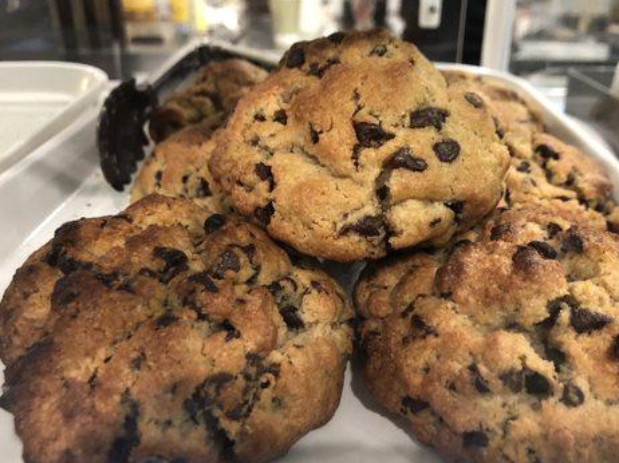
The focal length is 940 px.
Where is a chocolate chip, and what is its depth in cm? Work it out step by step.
Location: (405, 161)
Opposite edges: (387, 158), (426, 165)
Span in pixels = sqrt((426 - 387)^2 + (165 - 158)^2) = 40 px
True span: about 1.3 cm
Depth = focal length * true span / span in pixels = 940 * 1.3 / 40 = 30.6 cm
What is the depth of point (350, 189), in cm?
31.2
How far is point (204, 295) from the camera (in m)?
0.29
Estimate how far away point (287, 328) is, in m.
0.30
